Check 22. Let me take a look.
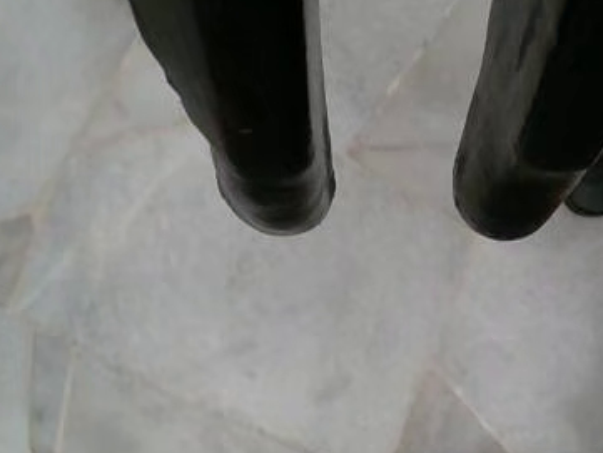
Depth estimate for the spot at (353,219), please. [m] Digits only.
0.62
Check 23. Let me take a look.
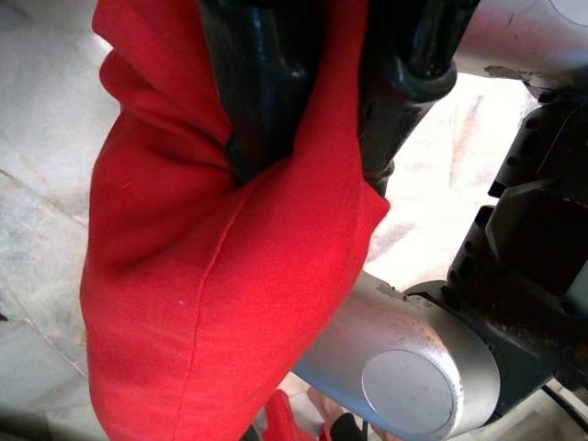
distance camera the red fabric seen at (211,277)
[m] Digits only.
0.07
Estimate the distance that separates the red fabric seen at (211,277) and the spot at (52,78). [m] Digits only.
0.75
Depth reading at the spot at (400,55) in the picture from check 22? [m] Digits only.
0.61
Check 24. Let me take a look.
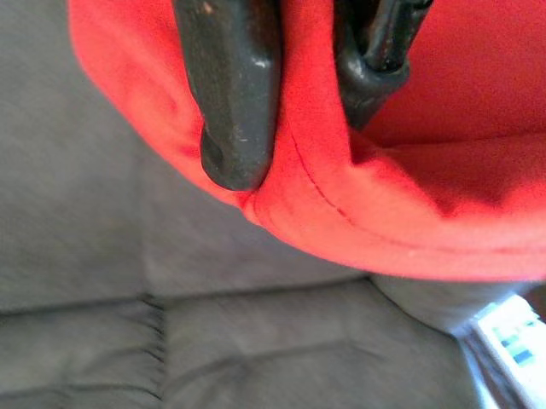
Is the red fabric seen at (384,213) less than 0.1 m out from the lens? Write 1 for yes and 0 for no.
1
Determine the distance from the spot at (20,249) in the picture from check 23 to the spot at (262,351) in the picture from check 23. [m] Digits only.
0.86
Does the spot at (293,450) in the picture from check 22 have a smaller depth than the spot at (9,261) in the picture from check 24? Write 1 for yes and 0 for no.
0
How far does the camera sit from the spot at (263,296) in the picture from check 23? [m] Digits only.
0.07
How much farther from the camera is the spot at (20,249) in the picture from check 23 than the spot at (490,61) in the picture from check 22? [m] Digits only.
0.65
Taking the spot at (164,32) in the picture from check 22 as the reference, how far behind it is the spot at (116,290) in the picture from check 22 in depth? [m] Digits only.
0.61
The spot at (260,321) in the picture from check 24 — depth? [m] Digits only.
0.66
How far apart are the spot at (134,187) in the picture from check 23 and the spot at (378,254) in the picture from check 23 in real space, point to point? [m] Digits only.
0.98
